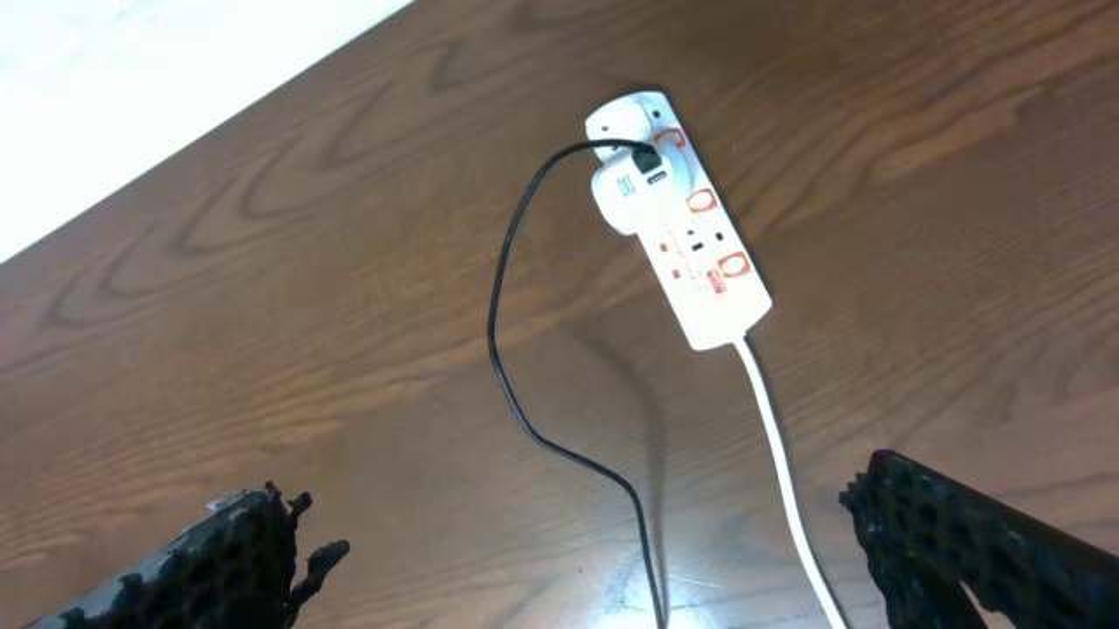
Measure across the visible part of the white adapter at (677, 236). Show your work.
Physical span ~ 20.8 cm
Edges: (607, 103), (733, 341)
Span in pixels = sqrt((733 - 607)**2 + (341 - 103)**2) = 269 px
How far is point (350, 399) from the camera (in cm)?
51.7
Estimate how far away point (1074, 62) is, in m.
0.39
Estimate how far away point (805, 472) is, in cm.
40.3
